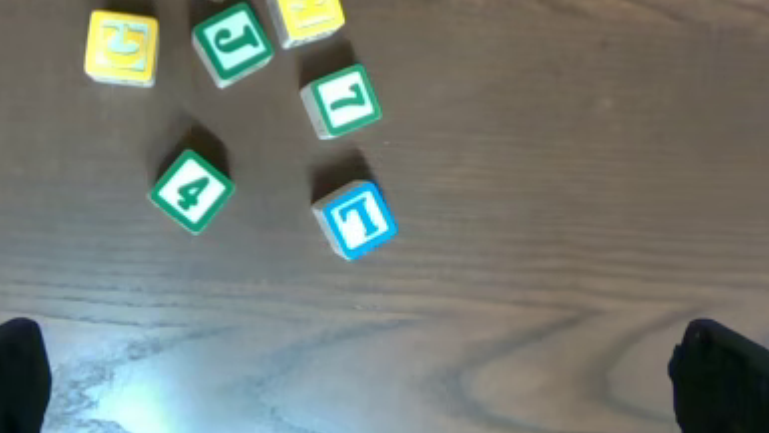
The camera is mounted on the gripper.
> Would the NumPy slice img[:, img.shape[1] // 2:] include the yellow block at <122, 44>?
No
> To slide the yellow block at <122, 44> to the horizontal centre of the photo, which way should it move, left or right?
Right
